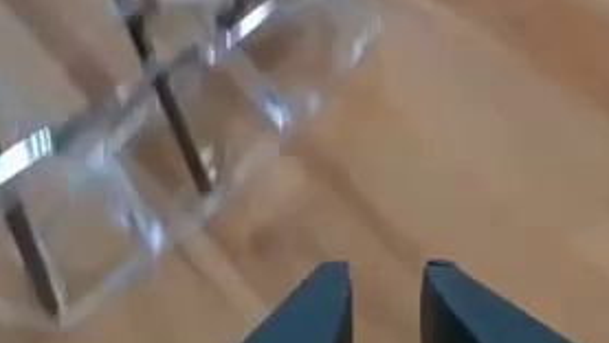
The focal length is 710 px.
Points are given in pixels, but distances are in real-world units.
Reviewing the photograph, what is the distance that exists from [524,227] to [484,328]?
166 mm

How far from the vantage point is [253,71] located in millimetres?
304

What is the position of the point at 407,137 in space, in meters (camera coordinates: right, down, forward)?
(0.039, -0.013, 0.266)

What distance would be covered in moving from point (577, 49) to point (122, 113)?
0.634 ft

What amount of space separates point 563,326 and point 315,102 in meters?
0.127

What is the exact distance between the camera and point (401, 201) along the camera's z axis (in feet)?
0.847

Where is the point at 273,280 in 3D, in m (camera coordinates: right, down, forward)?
(-0.011, 0.040, 0.265)

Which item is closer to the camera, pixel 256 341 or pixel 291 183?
pixel 256 341

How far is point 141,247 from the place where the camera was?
291 mm

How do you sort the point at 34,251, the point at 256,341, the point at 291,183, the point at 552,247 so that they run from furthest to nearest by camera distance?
the point at 34,251, the point at 291,183, the point at 552,247, the point at 256,341

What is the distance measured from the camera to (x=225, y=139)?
0.296 meters

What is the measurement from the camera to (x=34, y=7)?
37.0 centimetres

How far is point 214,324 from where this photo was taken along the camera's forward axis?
0.266 metres

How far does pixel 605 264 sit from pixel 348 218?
0.293 feet

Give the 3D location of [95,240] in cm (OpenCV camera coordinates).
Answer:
(-8.7, 2.9, 30.0)

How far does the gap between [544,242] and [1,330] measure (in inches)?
8.68

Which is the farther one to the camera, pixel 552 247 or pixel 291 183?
pixel 291 183

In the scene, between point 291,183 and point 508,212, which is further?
point 291,183

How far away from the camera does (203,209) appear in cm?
28.7

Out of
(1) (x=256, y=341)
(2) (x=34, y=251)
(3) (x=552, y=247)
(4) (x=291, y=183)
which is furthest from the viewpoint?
(2) (x=34, y=251)

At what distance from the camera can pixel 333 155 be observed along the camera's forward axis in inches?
10.84

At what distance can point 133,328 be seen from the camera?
10.97 inches

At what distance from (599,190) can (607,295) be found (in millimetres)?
35
